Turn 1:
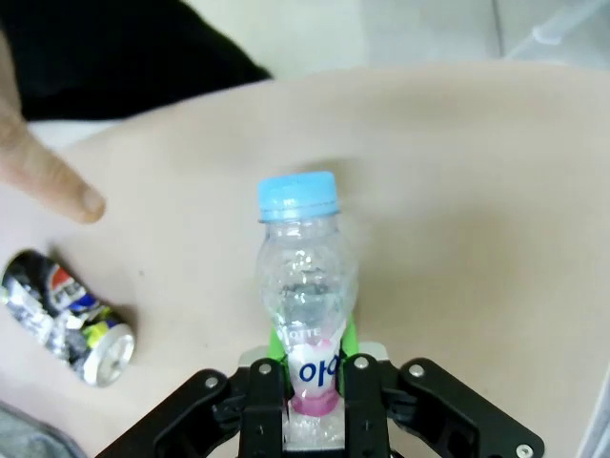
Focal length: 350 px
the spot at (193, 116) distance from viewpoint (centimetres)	18.0
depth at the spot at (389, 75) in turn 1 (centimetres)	15.5
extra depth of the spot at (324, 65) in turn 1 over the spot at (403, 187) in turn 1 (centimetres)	81.9
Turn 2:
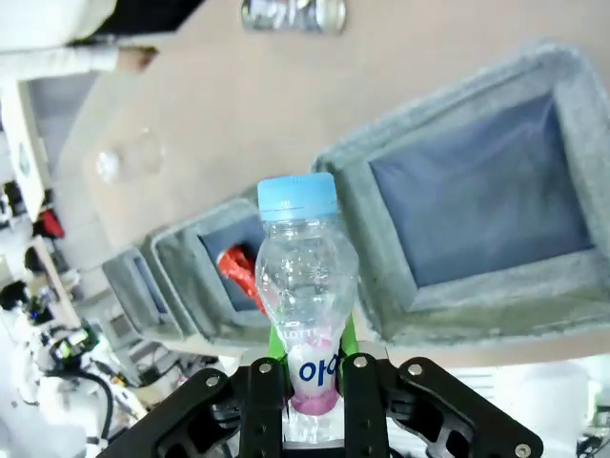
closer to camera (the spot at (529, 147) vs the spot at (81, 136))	spot at (529, 147)
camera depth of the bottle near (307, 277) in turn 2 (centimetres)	11.5
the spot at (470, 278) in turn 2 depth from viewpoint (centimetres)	35.4
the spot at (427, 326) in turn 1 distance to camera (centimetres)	17.2
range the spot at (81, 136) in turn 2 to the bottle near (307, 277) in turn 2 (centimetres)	351.5
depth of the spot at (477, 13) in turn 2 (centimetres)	24.8
